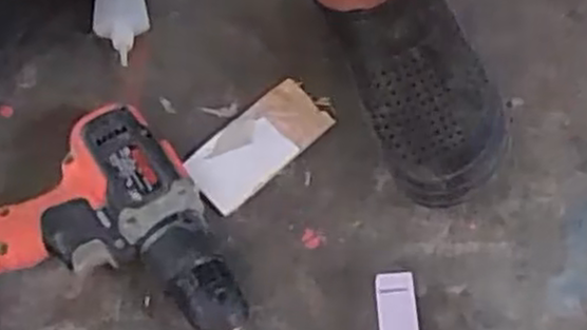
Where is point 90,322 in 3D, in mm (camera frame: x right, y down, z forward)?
(-141, 110, 557)

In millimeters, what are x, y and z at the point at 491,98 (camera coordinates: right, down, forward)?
(147, -49, 562)

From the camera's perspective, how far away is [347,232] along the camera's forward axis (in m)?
0.578

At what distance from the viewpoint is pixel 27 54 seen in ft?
2.121

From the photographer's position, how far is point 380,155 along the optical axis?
595mm

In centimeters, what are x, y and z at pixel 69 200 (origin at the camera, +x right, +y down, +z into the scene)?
(-15.2, 2.5, 54.9)

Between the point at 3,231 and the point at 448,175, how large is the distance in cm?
30.3

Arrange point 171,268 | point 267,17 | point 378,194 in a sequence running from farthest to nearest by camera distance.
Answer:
point 267,17
point 378,194
point 171,268

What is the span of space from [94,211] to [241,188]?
0.107 meters

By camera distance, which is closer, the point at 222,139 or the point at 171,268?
the point at 171,268

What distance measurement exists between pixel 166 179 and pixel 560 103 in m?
0.317

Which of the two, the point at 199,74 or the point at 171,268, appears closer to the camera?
the point at 171,268

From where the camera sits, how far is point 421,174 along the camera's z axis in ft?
1.770

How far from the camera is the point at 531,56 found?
2.086 ft

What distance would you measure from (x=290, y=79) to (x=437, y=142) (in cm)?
14.3

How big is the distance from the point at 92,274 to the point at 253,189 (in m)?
0.130

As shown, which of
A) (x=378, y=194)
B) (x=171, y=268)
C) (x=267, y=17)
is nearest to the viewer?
(x=171, y=268)

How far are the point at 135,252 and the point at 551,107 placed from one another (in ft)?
1.116

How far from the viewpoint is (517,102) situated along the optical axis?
23.75 inches

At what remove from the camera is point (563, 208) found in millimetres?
574

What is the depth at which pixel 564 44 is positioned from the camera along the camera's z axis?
639 millimetres

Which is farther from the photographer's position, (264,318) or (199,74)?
(199,74)

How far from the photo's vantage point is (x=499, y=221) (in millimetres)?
572
